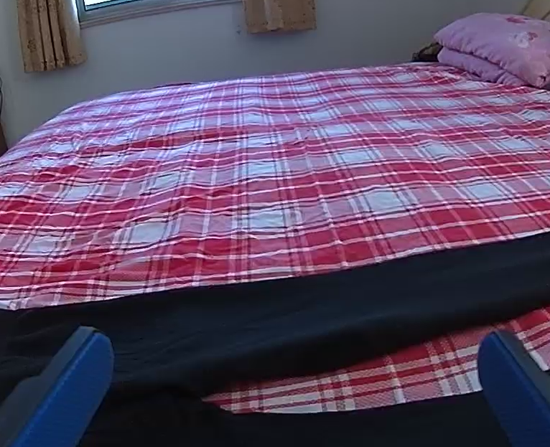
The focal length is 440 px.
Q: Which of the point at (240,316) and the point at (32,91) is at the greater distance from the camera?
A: The point at (32,91)
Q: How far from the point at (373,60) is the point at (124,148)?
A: 1.79 metres
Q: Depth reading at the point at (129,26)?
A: 2.14 metres
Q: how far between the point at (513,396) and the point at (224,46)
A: 2.38 metres
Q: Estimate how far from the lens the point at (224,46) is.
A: 2.23 metres
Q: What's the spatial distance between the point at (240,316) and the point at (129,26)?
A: 2.22 metres
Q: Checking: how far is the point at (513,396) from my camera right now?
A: 0.09 metres
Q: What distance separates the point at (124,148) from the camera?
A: 0.91 metres
